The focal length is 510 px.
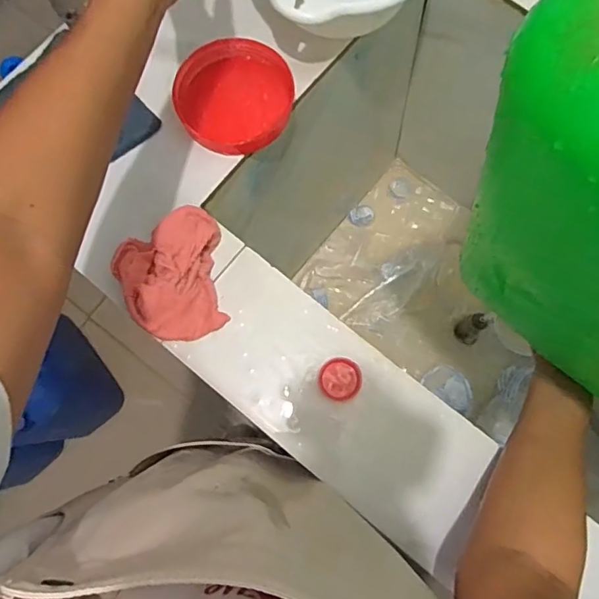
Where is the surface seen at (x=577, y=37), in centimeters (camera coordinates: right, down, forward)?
(10.8, -10.2, 19.8)

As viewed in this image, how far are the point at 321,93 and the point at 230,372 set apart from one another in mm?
335

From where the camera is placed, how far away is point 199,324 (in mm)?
494

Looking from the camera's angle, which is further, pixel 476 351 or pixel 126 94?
pixel 476 351

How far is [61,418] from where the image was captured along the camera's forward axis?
1276 mm

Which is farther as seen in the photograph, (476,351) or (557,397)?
(476,351)

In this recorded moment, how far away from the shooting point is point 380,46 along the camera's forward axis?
2.080 ft

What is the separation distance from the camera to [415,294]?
0.908 metres

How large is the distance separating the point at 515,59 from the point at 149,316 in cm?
37.1

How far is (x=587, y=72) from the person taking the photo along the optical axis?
7.82 inches

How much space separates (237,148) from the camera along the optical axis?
0.524 m

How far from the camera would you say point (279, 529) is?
30.5 centimetres

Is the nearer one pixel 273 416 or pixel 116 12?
pixel 116 12

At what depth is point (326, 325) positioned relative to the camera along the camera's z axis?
500 mm

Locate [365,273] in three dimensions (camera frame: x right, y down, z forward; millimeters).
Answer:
(118, -46, 908)

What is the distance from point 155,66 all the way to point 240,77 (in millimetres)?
97

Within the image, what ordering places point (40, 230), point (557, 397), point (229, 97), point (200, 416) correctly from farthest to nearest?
point (200, 416) > point (229, 97) > point (557, 397) > point (40, 230)

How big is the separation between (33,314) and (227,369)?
0.253 meters

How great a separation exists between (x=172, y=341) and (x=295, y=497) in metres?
0.192

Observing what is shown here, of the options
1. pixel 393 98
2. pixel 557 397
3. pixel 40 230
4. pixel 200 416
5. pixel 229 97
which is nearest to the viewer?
pixel 40 230

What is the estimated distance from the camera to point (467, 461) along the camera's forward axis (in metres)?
0.467

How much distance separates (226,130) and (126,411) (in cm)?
101.5

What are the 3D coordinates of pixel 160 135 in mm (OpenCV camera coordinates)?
(-147, -173, 539)
